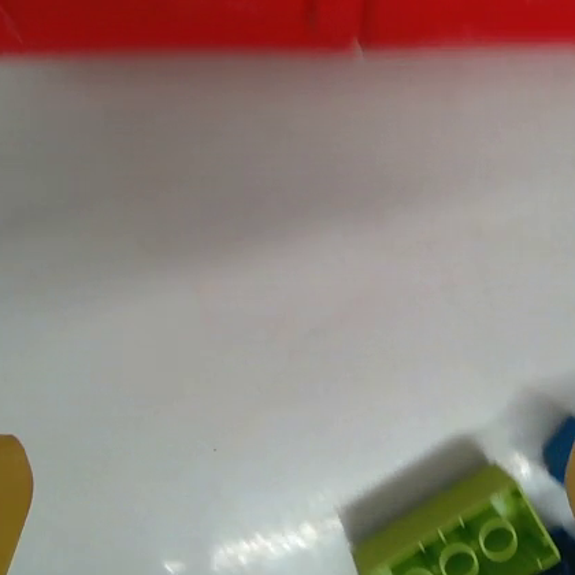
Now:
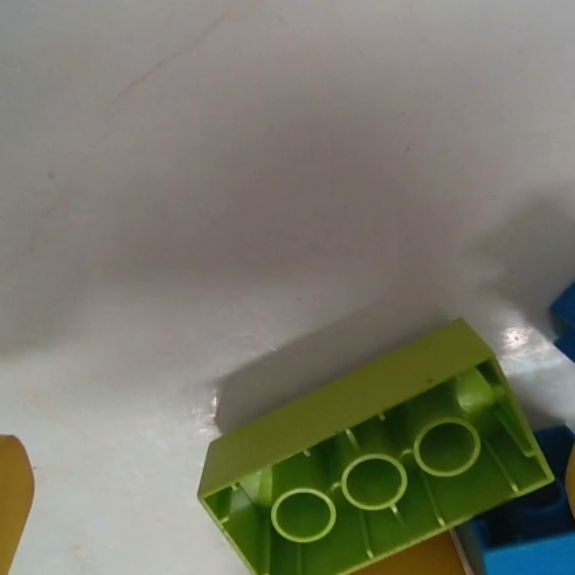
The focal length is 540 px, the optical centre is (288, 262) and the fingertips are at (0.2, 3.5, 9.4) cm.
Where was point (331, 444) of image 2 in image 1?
[429, 544]
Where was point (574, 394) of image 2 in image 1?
[564, 507]
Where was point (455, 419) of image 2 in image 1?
[502, 524]
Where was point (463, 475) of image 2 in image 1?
[509, 561]
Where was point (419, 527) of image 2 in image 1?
out of view
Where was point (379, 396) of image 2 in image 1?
[457, 509]
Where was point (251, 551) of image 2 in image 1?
out of view
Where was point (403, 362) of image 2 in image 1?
[465, 490]
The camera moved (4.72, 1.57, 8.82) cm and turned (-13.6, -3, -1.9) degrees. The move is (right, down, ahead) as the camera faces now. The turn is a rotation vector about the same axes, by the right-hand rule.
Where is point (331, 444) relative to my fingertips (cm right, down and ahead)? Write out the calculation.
Same point in image 1: (429, 544)
Lens distortion: small
With the camera's turn undone = (429, 544) rotated by (13.6, 3, 1.9) degrees = (439, 404)
Disparity in x = 439 - 331 = 108 px
Pixels from centre = 439 - 288 = 151 px
Depth = (focal length × move right - pixels from centre × move ahead) / disparity = (540 × 4.72 - 151 × 8.82) / 108 = (2548.8 - 1331.82) / 108 = 1216.98 / 108 = 11.3 cm
Right of the camera = (x - centre x) × depth / focal length = (331 - 288) × 11.3 / 540 = 0.9 cm
Down from the camera = (y - centre y) × depth / focal length = (444 - 262) × 11.3 / 540 = 3.8 cm
From the fingertips = (right, down, depth) - fingertips = (0.9, 3.8, 11.3) - (0.2, 3.5, 9.4) = (0.7, 0.3, 1.9) cm
If I closed now, would that point be between the fingertips? no
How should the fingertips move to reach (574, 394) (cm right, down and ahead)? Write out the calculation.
Same point in image 1: (564, 507)
Lens distortion: small, but the point shifts too little to triangulate reliably
Estimated depth ≈ 12.5 cm
Right of the camera = (x - centre x) × depth / focal length = (574 - 288) × 12.5 / 540 = 6.6 cm
Down from the camera = (y - centre y) × depth / focal length = (394 - 262) × 12.5 / 540 = 3.1 cm
From the fingertips = (right, down, depth) - fingertips = (6.6, 3.1, 12.5) - (0.2, 3.5, 9.4) = (6.4, -0.4, 3.1) cm
If I closed now, would that point be between the fingertips? no
